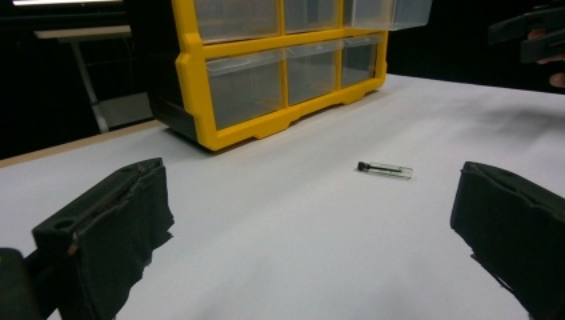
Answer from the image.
The spot at pixel (105,202) has a depth from the camera of 7cm.
From the lens, the spot at pixel (27,199) is about 28cm away.
Of the spot at pixel (80,70) and the spot at pixel (504,179), nearest the camera position is the spot at pixel (504,179).
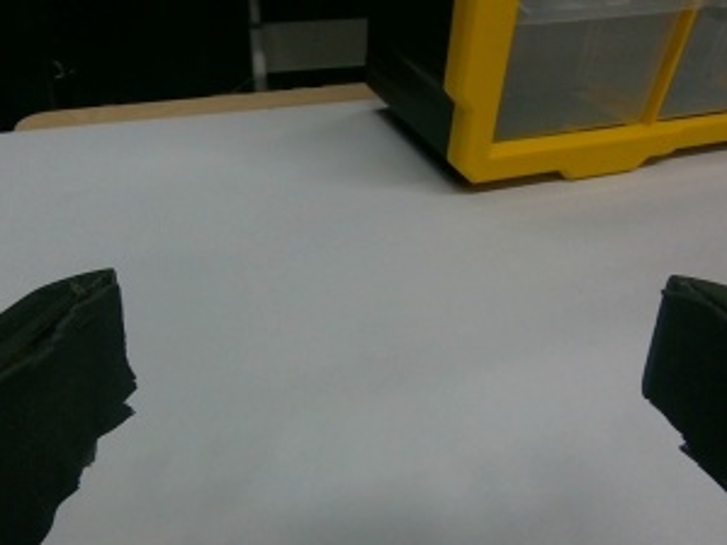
The spot at pixel (278,183) has a depth from the camera of 31cm.
From the lens, the spot at pixel (399,66) is about 34cm away.
Of the spot at pixel (572,290) and the spot at pixel (677,69), nearest the camera position is the spot at pixel (572,290).
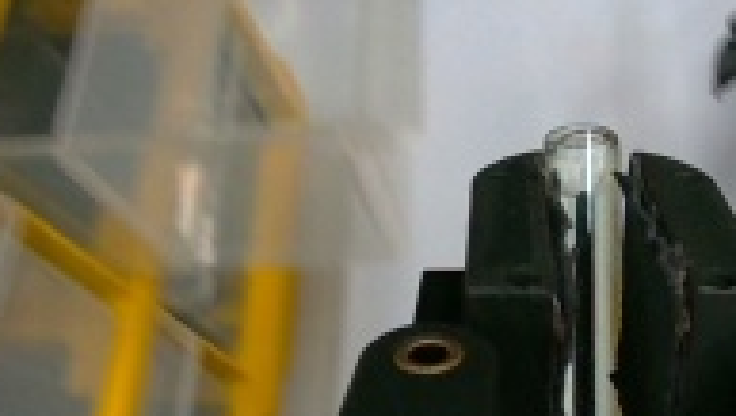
The spot at pixel (123,188) has a depth from the camera of 22cm.
From the lens, the spot at pixel (62,192) is about 21cm away.
Of the spot at pixel (371,230) and the spot at pixel (497,311), nearest the camera position is the spot at pixel (497,311).
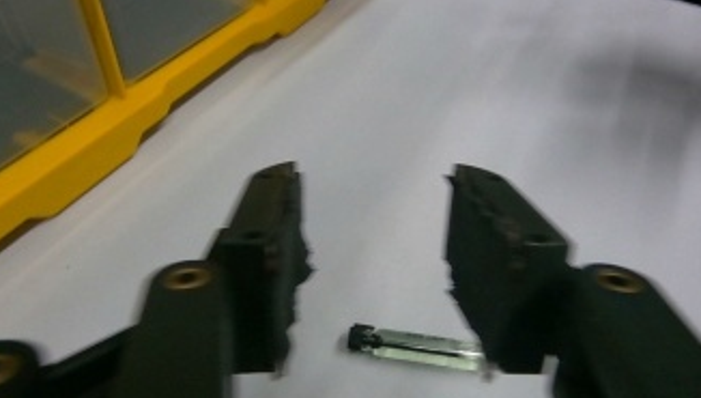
The spot at pixel (575,336) has a depth from the camera of 7cm.
From the lens, the spot at pixel (583,37) is about 36cm away.
Of the spot at pixel (342,183) and the spot at pixel (108,308), nearest the camera position is the spot at pixel (108,308).
